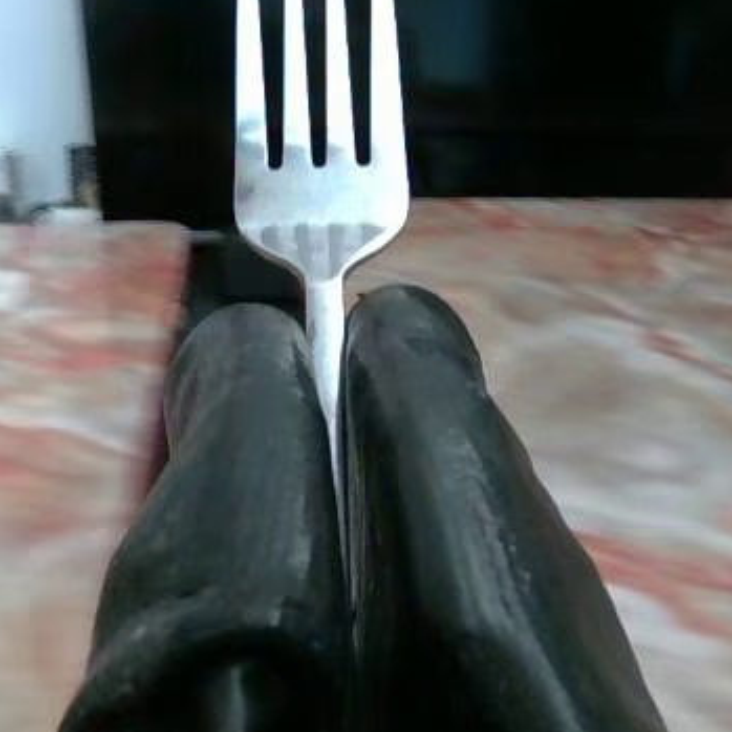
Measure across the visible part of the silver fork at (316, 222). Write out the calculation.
Actual span ~ 2.2 cm
Edge pixels: (238, 222), (403, 222)
Apparent span = 403 - 238 = 165 px
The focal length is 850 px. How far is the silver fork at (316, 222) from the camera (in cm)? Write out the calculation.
Distance = focal length * actual span / apparent span = 850 * 2.2 / 165 = 11.3 cm
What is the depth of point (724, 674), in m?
0.26
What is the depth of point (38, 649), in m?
0.28
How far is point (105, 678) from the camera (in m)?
0.07
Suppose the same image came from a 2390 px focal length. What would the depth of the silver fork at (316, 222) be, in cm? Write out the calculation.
Distance = focal length * actual span / apparent span = 2390 * 2.2 / 165 = 31.9 cm
